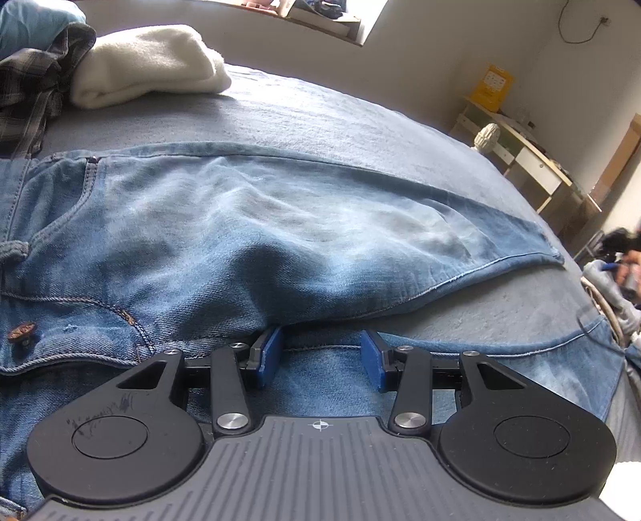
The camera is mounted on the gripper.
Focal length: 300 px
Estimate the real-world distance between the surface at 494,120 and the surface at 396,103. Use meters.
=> 0.56 m
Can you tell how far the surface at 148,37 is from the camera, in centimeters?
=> 27 cm
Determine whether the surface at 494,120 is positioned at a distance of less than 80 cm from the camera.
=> No
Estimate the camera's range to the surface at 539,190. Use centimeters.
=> 116 cm
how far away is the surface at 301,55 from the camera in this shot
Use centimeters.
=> 111 cm
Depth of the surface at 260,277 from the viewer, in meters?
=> 0.14 m
